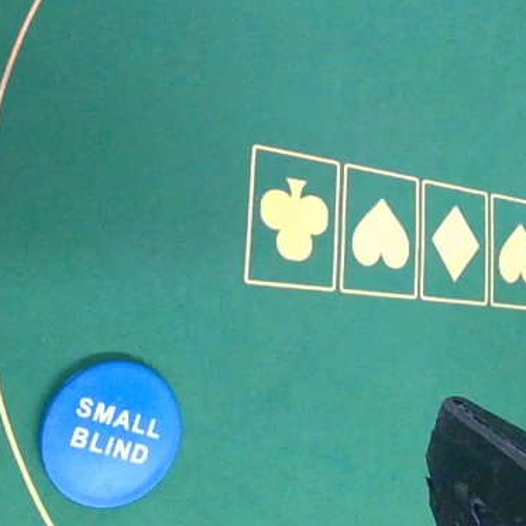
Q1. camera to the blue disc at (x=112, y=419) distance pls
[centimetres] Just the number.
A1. 18.5

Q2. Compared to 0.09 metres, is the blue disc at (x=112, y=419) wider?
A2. no

